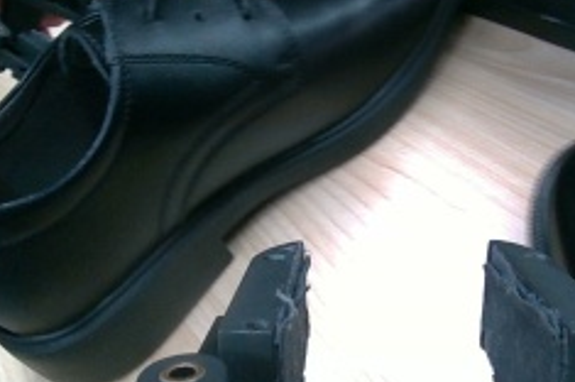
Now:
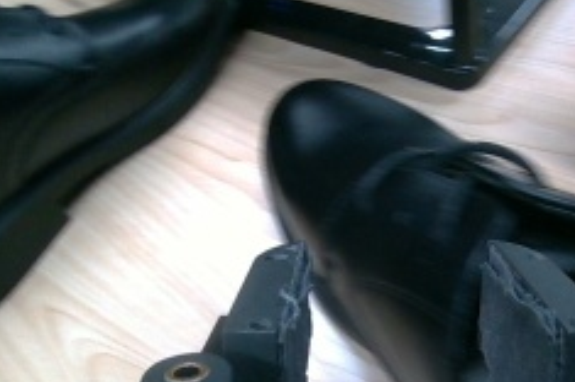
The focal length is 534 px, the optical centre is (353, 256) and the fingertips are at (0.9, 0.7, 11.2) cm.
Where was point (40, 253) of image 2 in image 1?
[195, 303]
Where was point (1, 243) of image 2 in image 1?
[151, 291]
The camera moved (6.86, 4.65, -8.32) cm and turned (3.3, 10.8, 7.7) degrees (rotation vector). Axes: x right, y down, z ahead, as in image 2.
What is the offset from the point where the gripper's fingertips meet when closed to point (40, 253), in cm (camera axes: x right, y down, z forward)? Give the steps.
In image 1: (195, 303)
Lens distortion: small
Corrected for the turn = (195, 303) rotated by (-3.3, -10.8, -7.7) degrees = (87, 369)
Disparity in y = 369 − 253 = 116 px
Pixels from centre = 369 − 256 = 113 px
Depth = (focal length × move down − pixels from centre × move ahead) ÷ disparity = (534 × 4.65 − 113 × (-8.32)) ÷ 116 = (2483.1 − (-940.16)) ÷ 116 = 3423.26 ÷ 116 = 29.5 cm
Right of the camera ≈ -17.5 cm
Down from the camera ≈ -0.2 cm
Offset = (right, down, depth) − fingertips = (-17.5, -0.2, 29.5) − (0.9, 0.7, 11.2) = (-18.4, -0.9, 18.3) cm
Would closing now pinch that exact spot? no
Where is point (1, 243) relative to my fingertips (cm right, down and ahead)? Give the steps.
In image 1: (151, 291)
Lens distortion: small
Corrected for the turn = (151, 291) rotated by (-3.3, -10.8, -7.7) degrees = (33, 364)
Disparity in y = 364 − 243 = 121 px
Pixels from centre = 364 − 256 = 108 px
Depth = (focal length × move down − pixels from centre × move ahead) ÷ disparity = (534 × 4.65 − 108 × (-8.32)) ÷ 121 = (2483.1 − (-898.56)) ÷ 121 = 3381.66 ÷ 121 = 27.9 cm
Right of the camera ≈ -18.6 cm
Down from the camera ≈ -0.7 cm
Offset = (right, down, depth) − fingertips = (-18.6, -0.7, 27.9) − (0.9, 0.7, 11.2) = (-19.5, -1.4, 16.7) cm
Would closing now pinch that exact spot? no
